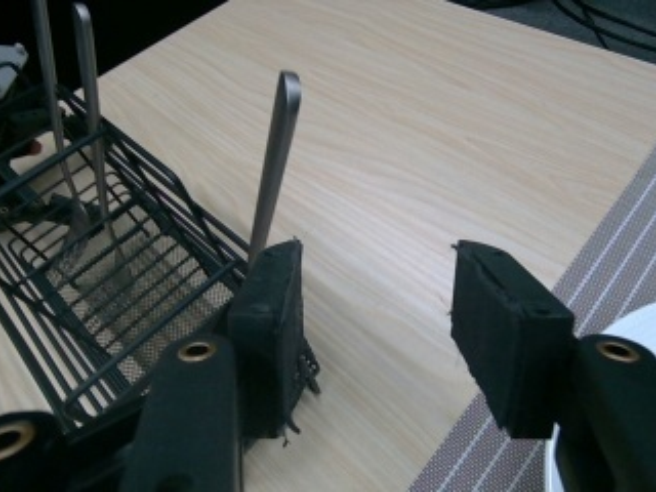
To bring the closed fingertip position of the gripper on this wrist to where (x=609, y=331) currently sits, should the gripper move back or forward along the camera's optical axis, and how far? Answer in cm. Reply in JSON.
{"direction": "forward", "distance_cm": 10.5}

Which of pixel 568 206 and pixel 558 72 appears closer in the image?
pixel 568 206

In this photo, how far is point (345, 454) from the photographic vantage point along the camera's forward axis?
23.9 cm

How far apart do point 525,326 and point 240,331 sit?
4.5cm

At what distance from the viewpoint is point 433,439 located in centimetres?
23.6

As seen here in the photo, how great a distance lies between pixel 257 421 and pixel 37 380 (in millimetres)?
99

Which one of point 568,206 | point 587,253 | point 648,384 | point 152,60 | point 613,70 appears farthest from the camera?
point 152,60

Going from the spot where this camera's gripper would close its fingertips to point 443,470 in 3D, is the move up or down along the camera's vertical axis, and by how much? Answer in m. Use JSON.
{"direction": "down", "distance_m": 0.109}

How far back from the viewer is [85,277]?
0.334 metres

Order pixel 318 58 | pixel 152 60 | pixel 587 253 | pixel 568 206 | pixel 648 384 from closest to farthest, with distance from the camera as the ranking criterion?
pixel 648 384 < pixel 587 253 < pixel 568 206 < pixel 318 58 < pixel 152 60

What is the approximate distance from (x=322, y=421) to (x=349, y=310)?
0.070m

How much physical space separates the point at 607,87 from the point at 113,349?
1.426 ft

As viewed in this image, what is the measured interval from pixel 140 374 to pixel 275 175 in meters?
0.218

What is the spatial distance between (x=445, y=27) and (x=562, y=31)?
1.226 meters

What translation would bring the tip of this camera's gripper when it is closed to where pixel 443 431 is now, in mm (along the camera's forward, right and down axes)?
(125, 51, 93)

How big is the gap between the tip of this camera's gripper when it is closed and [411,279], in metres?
0.187

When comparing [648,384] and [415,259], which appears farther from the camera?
[415,259]

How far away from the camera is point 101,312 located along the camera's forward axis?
314 millimetres

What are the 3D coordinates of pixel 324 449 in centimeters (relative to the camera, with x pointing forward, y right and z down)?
(24.2, -0.1, 11.1)

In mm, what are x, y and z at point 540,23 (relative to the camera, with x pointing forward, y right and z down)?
(1441, 701, -734)

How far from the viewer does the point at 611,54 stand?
39.1 centimetres

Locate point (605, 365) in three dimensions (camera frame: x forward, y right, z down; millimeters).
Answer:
(62, 40, 17)

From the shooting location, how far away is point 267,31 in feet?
1.641

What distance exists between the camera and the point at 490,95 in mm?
384

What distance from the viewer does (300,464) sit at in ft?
0.788

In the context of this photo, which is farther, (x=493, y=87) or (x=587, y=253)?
(x=493, y=87)

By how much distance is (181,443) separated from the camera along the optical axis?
0.169 ft
